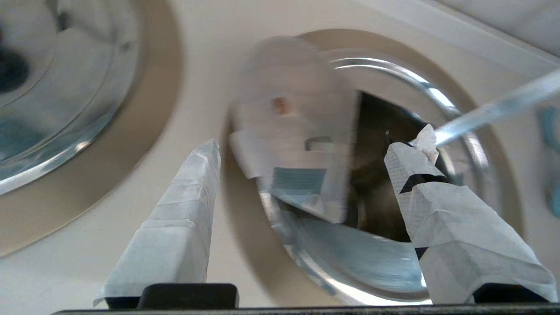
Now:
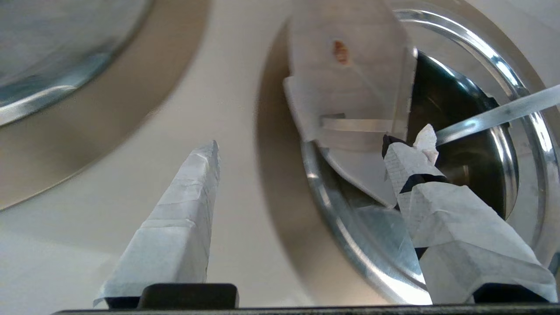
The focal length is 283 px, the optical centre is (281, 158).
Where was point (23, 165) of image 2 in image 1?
[46, 209]
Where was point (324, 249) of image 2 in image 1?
[287, 272]
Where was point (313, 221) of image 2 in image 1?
[278, 248]
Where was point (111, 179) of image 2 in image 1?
[112, 218]
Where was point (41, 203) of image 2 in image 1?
[58, 239]
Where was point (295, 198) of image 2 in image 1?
[262, 229]
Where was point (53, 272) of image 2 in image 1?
[65, 294]
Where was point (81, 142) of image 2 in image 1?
[89, 190]
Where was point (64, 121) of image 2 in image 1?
[77, 174]
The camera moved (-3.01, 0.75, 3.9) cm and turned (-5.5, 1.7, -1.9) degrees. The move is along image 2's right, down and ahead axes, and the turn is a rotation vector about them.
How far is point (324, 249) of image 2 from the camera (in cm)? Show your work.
Match in image 1: (287, 272)
Lens distortion: small
Corrected for the turn = (287, 272) rotated by (5.5, -1.7, 1.9) degrees = (275, 242)
Shift in x = 275 - 324 = -49 px
Pixels from centre = 275 - 281 = -6 px
Depth = (focal length * move right - pixels from centre * move ahead) / shift = (283 * (-3.01) - (-6) * 3.9) / (-49) = (-851.83 - (-23.4)) / (-49) = -828.43 / (-49) = 16.9 cm
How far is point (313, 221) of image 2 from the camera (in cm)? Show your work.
Match in image 1: (278, 248)
Lens distortion: small
Corrected for the turn = (278, 248) rotated by (5.5, -1.7, 1.9) degrees = (267, 219)
Shift in x = 267 - 313 = -46 px
Pixels from centre = 267 - 281 = -14 px
Depth = (focal length * move right - pixels from centre * move ahead) / shift = (283 * (-3.01) - (-14) * 3.9) / (-46) = (-851.83 - (-54.6)) / (-46) = -797.23 / (-46) = 17.3 cm
